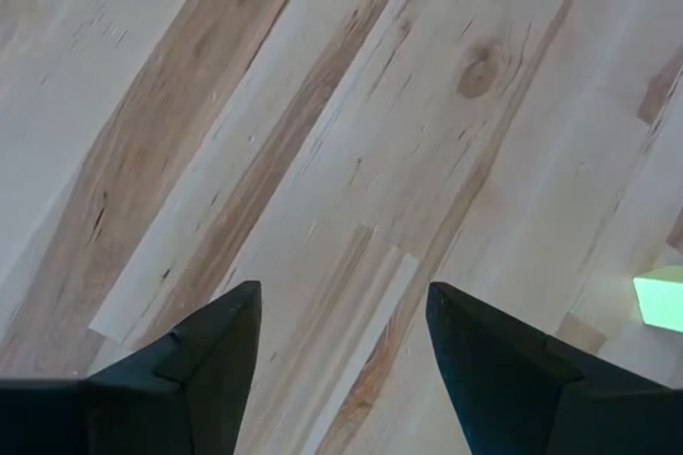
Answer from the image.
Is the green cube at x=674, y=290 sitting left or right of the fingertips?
Right
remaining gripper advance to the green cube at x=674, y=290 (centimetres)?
10.3 centimetres
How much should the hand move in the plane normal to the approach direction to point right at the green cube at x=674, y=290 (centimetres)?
Right 18.8 centimetres, then down 5.1 centimetres
